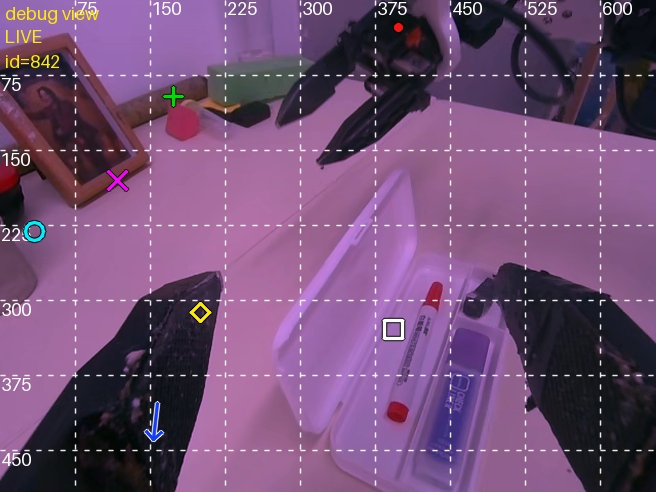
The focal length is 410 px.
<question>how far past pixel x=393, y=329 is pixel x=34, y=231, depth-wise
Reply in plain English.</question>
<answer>Around 12.7 centimetres, I think.</answer>
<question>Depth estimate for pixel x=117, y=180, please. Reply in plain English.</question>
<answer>About 52.7 centimetres from the camera.</answer>
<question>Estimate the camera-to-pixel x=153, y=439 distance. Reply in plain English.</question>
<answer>Approximately 6.2 centimetres.</answer>
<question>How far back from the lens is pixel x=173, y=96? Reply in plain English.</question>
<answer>Looks like 75.9 centimetres.</answer>
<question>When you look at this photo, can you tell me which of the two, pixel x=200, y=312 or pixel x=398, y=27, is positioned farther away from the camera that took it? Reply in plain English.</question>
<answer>The farther one is pixel x=398, y=27.</answer>
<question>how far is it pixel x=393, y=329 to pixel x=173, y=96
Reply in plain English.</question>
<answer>About 65.6 centimetres.</answer>
